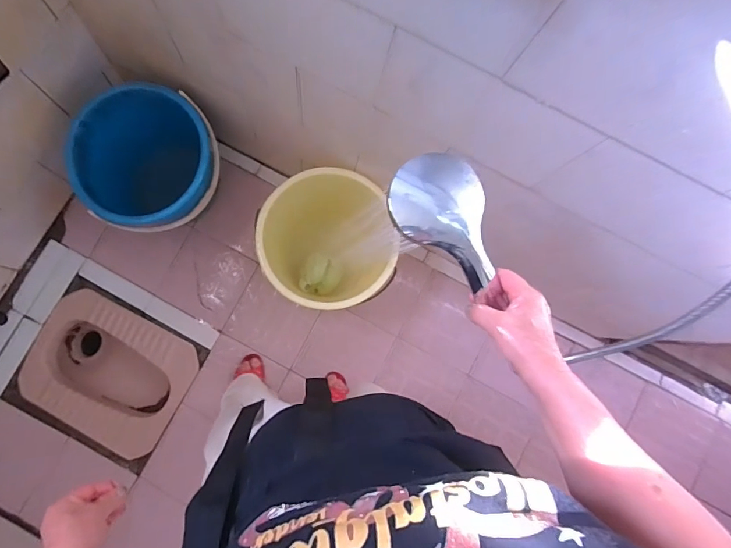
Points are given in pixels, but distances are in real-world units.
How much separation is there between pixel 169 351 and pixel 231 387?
54.3 centimetres

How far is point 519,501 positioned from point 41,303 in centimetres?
144.2

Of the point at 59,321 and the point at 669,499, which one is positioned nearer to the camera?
the point at 669,499

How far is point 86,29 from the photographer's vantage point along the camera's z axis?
99.7 cm

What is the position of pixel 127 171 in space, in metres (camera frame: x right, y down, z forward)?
(-0.702, -0.302, 1.161)

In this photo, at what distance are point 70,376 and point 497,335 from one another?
1.35 m

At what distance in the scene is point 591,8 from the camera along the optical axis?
0.42m

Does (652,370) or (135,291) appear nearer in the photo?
(135,291)

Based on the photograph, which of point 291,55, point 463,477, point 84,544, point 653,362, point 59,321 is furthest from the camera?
point 653,362

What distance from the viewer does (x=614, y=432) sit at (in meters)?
0.39

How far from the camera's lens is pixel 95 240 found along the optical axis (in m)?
1.22

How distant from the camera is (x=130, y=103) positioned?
1.08m

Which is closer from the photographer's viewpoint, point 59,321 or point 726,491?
point 59,321

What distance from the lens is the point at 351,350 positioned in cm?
130.7

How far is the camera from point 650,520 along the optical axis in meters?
0.35

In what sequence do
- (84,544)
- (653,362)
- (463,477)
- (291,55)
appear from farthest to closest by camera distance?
(653,362), (291,55), (84,544), (463,477)

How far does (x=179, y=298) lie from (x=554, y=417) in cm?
113.2

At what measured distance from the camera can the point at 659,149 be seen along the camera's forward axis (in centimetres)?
53.3

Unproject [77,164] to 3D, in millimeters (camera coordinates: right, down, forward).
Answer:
(-721, -274, 973)

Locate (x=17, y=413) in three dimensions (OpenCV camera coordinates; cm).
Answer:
(-105.8, 42.4, 116.1)

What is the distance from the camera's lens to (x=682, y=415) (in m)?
1.38

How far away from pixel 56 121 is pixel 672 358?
189.1cm

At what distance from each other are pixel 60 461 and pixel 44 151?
0.85 metres
